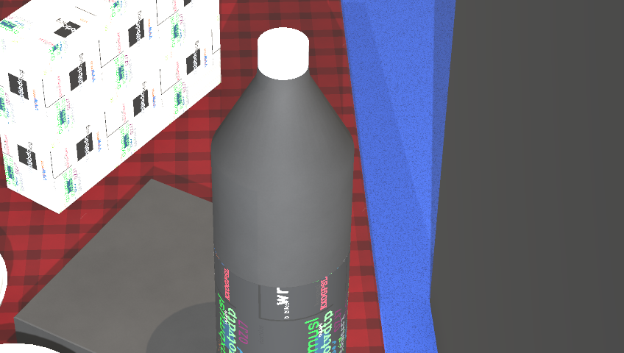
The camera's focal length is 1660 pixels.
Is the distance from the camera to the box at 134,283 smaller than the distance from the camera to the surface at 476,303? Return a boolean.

true

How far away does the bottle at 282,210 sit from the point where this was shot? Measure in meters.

0.99m

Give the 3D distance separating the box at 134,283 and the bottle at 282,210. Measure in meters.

0.26m

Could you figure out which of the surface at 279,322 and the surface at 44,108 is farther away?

the surface at 44,108

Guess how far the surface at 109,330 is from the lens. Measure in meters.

1.18m

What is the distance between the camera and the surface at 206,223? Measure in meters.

1.27m

